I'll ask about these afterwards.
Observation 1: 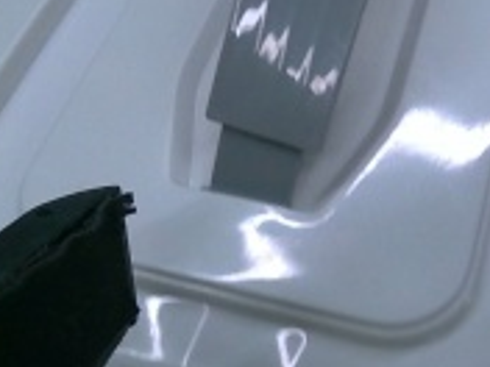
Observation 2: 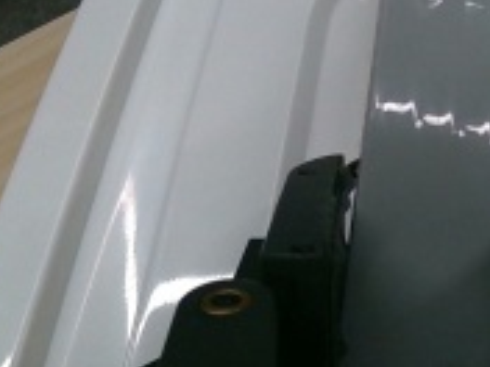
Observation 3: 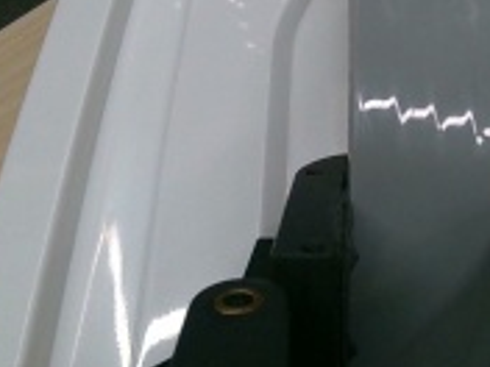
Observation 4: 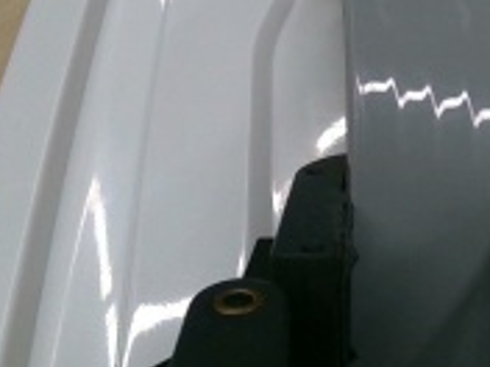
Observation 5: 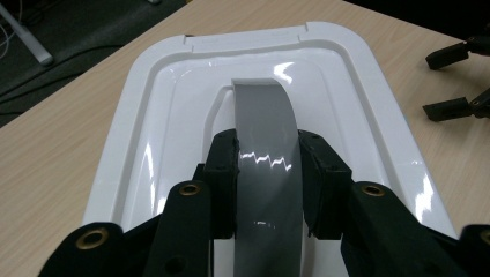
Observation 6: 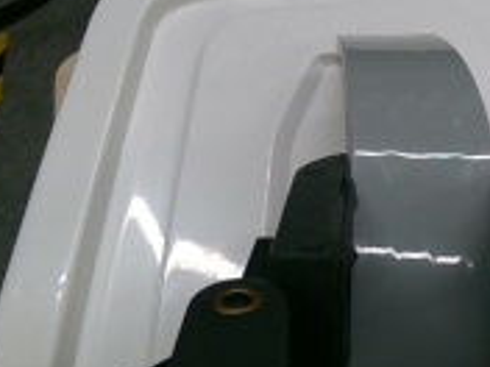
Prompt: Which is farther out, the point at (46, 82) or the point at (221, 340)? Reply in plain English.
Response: The point at (46, 82), it's more distant.

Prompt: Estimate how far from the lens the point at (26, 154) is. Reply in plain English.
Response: Estimated at 1297 millimetres.

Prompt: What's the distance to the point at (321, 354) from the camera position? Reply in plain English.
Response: Approximately 81 millimetres.

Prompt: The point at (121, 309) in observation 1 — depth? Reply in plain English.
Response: Looks like 89 millimetres.

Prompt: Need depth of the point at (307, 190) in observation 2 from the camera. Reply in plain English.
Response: Roughly 95 millimetres from the viewpoint.

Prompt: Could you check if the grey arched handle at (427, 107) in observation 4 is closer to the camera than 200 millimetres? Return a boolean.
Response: True

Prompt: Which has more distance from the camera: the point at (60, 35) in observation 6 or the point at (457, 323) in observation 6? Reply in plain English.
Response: Looks like the point at (60, 35) in observation 6.

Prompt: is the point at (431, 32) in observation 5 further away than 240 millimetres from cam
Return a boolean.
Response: True

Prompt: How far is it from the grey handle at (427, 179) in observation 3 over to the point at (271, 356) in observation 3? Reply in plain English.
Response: Close to 40 millimetres.

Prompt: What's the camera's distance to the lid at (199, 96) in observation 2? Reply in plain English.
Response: It's about 236 millimetres away.

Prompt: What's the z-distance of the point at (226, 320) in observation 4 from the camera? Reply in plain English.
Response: I'd estimate 69 millimetres.

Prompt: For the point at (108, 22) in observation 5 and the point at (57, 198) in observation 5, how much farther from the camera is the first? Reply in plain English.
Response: The point at (108, 22) in observation 5 is farther by 1318 millimetres.

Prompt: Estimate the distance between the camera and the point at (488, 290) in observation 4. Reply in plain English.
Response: It's 88 millimetres away.

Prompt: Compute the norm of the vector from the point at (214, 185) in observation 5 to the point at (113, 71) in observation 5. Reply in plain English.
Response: About 393 millimetres apart.

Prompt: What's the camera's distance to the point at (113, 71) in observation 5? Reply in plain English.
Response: Roughly 394 millimetres from the viewpoint.

